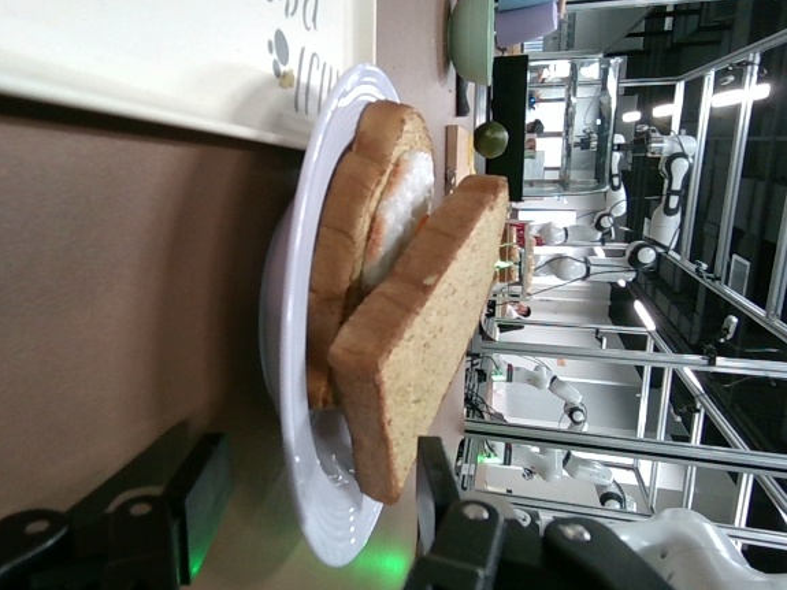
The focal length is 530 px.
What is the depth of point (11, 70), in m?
0.098
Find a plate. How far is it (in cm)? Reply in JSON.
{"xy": [338, 518], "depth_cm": 21.2}
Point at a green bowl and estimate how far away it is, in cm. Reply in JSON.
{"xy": [472, 19], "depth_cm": 70.0}
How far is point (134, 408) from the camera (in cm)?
14.0
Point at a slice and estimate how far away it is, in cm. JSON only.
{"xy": [396, 353], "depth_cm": 18.4}
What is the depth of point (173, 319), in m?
0.154
